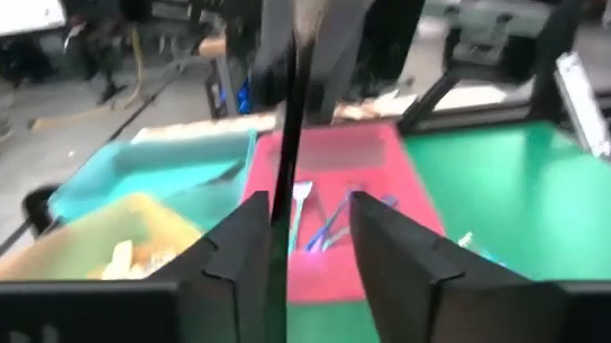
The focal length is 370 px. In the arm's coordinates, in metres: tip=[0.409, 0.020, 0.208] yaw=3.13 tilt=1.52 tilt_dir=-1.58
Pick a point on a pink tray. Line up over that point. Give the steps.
Pink tray: pixel (352, 157)
Going straight down, the gripper lands: below the picture
Gap right in the picture ≈ 0.075 m
Gap up in the picture ≈ 0.386 m
Picture right, in the arm's axes = (cos(yaw), sin(yaw)) = (cos(3.13), sin(3.13)) = (-1.000, 0.012)
Picture up, in the arm's axes = (-sin(yaw), cos(yaw)) = (-0.012, -1.000)
Move = gap right × picture right + gap up × picture up = 0.075 × (-1.000, 0.012) + 0.386 × (-0.012, -1.000) = (-0.080, -0.385) m
New position = tip + move = (0.409, 0.020) + (-0.080, -0.385) = (0.329, -0.365) m
Length of the move = √((-0.080)² + (-0.385)²) = 0.393 m
Lined up to begin with (within 0.02 m)? 0.393 ≥ 0.02, so no
